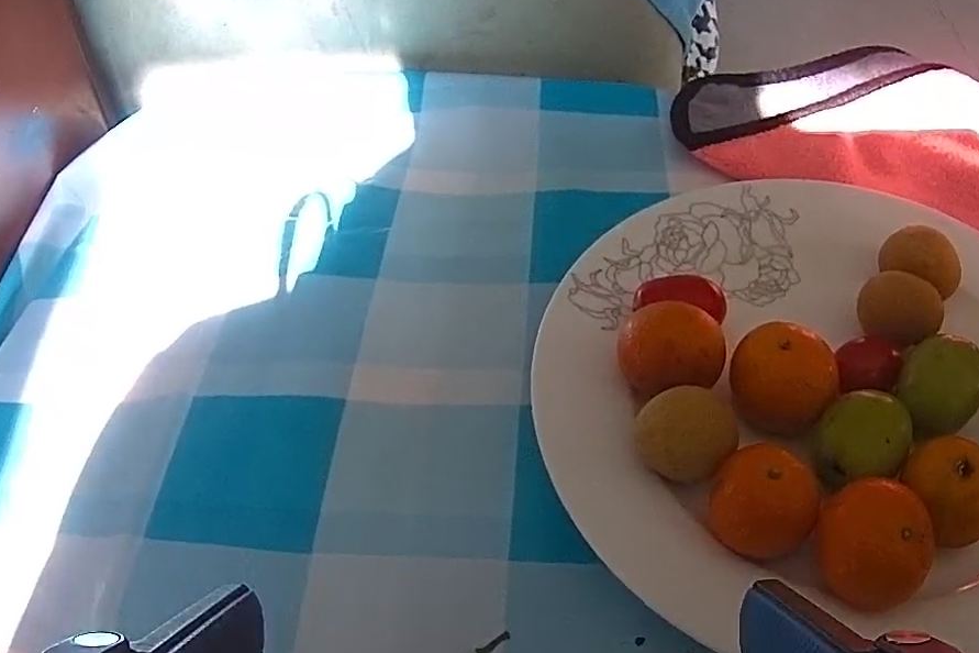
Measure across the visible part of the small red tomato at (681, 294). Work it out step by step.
Real size ≈ 2.9 cm
Edges: (638, 287), (725, 302)
Apparent size = √((725 - 638)² + (302 - 287)²) = 88 px
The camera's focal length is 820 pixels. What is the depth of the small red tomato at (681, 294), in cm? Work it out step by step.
Depth = focal length × real size / apparent size = 820 × 2.9 / 88 = 27.0 cm
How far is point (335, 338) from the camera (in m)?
0.280
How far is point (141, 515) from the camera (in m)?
0.238
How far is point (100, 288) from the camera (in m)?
0.312
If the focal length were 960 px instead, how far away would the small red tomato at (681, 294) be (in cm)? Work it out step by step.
Depth = focal length × real size / apparent size = 960 × 2.9 / 88 = 31.6 cm
